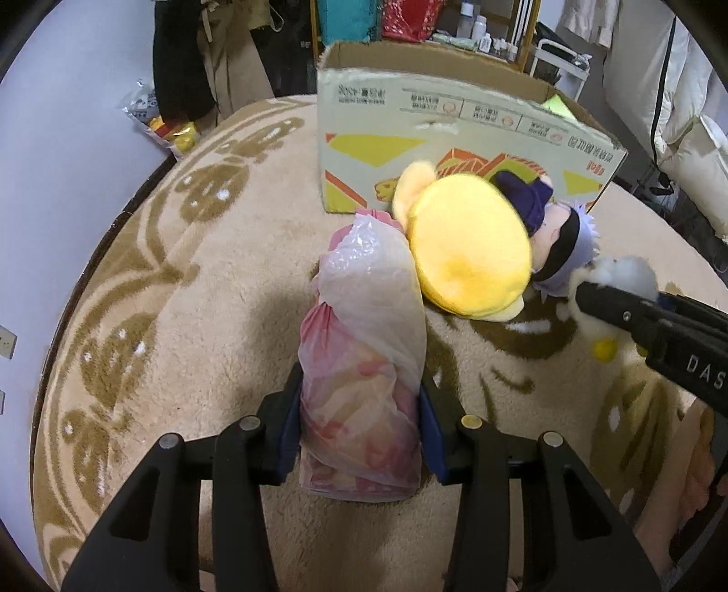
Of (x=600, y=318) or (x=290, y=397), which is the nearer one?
(x=290, y=397)

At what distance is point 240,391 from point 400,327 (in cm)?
11.1

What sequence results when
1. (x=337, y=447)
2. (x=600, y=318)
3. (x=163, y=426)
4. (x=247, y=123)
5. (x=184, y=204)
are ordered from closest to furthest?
(x=337, y=447)
(x=600, y=318)
(x=163, y=426)
(x=184, y=204)
(x=247, y=123)

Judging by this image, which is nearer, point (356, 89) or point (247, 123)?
point (356, 89)

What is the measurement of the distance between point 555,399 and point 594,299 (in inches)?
3.33

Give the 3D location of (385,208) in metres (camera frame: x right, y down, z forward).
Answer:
(0.019, -0.066, 0.204)

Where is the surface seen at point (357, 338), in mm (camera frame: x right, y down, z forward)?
(-1, 15, 101)

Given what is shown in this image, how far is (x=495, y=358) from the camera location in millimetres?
170

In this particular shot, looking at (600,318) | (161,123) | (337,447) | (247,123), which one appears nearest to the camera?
(337,447)

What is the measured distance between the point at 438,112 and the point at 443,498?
225mm

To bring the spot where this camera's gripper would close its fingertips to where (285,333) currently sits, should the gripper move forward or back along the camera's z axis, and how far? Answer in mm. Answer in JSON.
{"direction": "forward", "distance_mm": 41}

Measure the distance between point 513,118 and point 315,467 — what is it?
20.5 cm

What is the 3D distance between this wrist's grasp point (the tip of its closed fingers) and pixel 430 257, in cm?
7.3

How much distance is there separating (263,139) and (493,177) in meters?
0.266

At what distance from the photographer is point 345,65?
0.666 feet

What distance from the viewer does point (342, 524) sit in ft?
0.401

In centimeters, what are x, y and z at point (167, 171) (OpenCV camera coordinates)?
(-80.6, -52.2, 88.2)

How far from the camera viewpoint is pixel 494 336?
17.6cm

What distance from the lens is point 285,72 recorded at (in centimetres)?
75.9

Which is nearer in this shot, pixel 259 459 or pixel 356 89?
pixel 259 459

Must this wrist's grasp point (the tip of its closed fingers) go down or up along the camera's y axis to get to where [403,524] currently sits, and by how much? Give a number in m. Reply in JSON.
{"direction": "down", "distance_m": 0.099}

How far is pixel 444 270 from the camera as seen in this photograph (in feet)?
0.507

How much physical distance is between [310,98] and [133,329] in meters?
0.400

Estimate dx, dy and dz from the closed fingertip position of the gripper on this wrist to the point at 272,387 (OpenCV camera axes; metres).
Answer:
(-0.052, 0.019, 0.025)

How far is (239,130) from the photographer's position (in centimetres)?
31.7

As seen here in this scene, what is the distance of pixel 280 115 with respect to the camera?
0.325 metres

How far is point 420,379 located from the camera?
10.2cm
